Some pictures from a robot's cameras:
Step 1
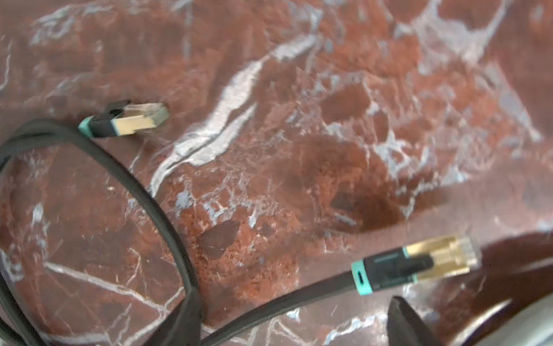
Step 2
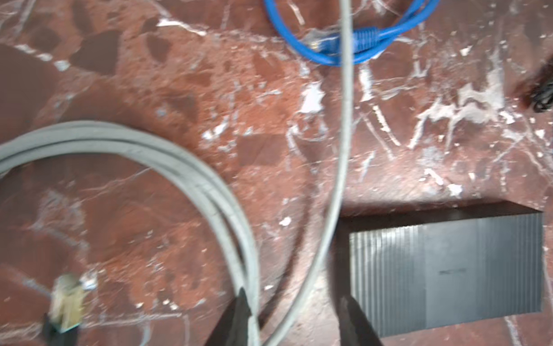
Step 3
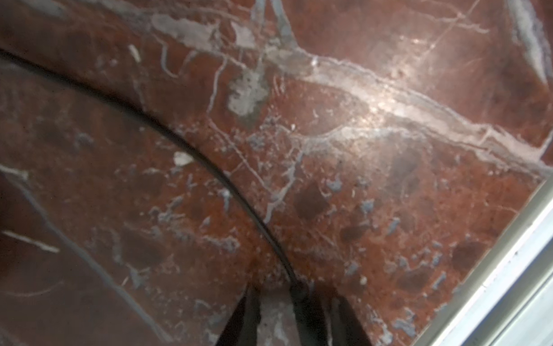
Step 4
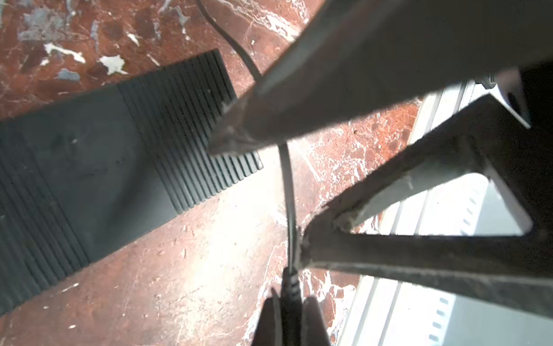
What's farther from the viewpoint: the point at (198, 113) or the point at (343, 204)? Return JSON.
{"value": "point at (198, 113)"}
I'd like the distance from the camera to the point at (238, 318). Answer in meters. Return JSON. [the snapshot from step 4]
{"value_m": 0.205}
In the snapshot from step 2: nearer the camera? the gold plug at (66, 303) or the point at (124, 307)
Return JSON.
{"value": "gold plug at (66, 303)"}
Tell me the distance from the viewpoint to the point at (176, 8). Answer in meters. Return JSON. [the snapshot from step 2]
{"value_m": 0.180}
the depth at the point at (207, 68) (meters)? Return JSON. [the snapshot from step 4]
{"value_m": 0.152}
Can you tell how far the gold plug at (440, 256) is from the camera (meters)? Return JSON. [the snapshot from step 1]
{"value_m": 0.104}
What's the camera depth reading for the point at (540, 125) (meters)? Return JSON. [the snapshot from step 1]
{"value_m": 0.101}
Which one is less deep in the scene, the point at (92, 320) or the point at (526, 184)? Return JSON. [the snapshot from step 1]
{"value": "point at (526, 184)"}
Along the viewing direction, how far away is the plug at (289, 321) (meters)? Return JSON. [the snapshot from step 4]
{"value_m": 0.091}
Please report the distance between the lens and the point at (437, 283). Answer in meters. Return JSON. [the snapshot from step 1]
{"value_m": 0.129}
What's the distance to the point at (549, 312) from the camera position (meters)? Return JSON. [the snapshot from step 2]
{"value_m": 0.243}
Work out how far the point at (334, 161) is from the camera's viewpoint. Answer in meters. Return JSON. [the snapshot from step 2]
{"value_m": 0.205}
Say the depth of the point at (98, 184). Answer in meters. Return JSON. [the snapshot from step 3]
{"value_m": 0.088}
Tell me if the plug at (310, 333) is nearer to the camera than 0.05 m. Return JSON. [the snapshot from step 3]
{"value": false}
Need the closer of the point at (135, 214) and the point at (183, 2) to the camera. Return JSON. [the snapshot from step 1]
{"value": "point at (183, 2)"}
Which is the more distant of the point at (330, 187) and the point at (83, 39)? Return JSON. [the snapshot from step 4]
{"value": "point at (330, 187)"}
